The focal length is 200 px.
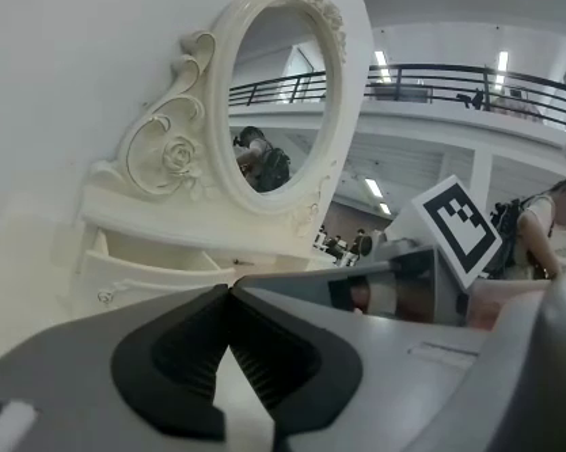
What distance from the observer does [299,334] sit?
0.073m

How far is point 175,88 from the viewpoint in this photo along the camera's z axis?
26.1cm

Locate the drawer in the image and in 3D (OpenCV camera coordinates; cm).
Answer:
[151,276], at (-11.4, 5.0, 15.9)

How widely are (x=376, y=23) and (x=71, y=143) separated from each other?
19.257 feet

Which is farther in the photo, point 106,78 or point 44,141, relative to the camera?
point 106,78

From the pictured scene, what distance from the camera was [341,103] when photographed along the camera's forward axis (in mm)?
669

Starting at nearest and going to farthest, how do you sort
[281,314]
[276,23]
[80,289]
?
[281,314], [80,289], [276,23]

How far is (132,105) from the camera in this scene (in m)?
0.237

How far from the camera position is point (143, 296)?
0.513 ft

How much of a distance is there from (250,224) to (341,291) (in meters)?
0.415

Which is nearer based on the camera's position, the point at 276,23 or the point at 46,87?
the point at 46,87

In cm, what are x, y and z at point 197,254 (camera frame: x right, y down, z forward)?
(-11.9, 4.4, 27.4)

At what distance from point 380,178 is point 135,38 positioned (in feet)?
17.340

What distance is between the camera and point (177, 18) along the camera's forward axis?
0.720 feet

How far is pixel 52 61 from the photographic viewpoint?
10.9 cm

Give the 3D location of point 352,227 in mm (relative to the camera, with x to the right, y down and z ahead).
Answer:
(1927, 62, 5851)

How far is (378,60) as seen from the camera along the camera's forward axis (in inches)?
165.71

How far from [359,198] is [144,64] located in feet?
20.148
